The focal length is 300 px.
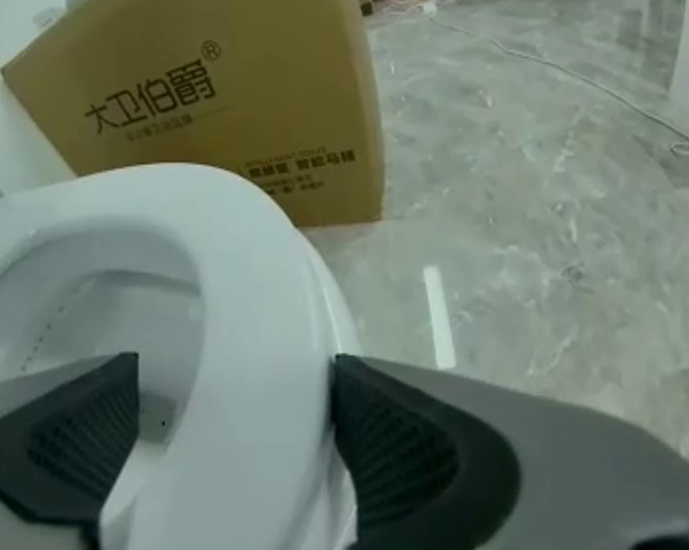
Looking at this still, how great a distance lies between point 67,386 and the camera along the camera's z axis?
2.03 inches

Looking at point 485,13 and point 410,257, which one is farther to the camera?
point 485,13

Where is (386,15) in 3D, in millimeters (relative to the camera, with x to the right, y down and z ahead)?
(456, -1815, 1782)

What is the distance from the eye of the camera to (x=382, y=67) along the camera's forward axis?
4.059 ft

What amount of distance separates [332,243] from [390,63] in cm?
108.1

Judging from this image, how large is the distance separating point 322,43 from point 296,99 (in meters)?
0.11

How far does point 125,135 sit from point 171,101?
167 millimetres

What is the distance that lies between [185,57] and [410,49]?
4.459 feet

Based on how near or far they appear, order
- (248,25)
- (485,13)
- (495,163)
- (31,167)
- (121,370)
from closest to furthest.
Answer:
(121,370) → (248,25) → (31,167) → (495,163) → (485,13)

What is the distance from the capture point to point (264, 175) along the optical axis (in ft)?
1.98

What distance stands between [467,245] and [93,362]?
0.68 meters

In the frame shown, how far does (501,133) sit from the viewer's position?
2.792 ft

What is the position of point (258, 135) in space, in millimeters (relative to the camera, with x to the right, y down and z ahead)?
(-153, -265, 518)

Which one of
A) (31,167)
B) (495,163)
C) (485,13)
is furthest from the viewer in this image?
(485,13)

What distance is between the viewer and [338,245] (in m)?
0.70

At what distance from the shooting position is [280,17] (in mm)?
343

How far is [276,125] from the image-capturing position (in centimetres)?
50.4

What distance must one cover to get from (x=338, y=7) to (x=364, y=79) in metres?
0.14

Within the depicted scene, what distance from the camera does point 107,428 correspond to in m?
0.06

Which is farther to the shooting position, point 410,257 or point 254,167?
point 410,257

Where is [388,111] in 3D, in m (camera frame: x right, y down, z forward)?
(0.185, -0.560, 1.006)

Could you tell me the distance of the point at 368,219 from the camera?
2.360ft

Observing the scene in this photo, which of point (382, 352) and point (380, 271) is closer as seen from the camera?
point (382, 352)
